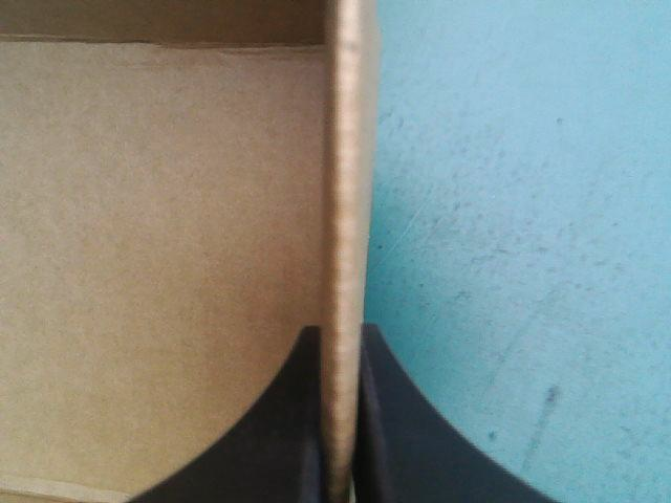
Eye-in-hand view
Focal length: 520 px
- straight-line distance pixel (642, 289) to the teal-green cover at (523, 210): 2.8 in
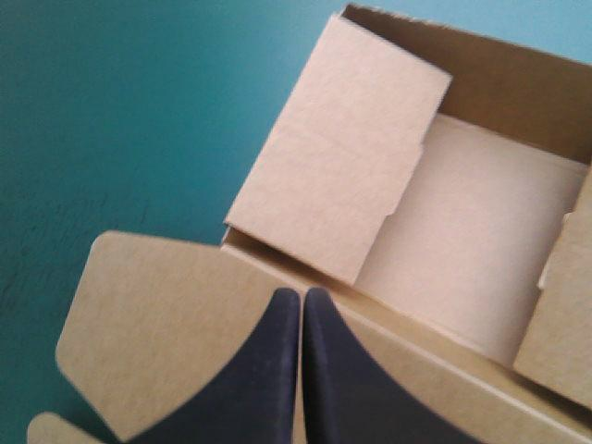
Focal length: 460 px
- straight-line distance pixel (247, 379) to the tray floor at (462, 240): 12.8 in
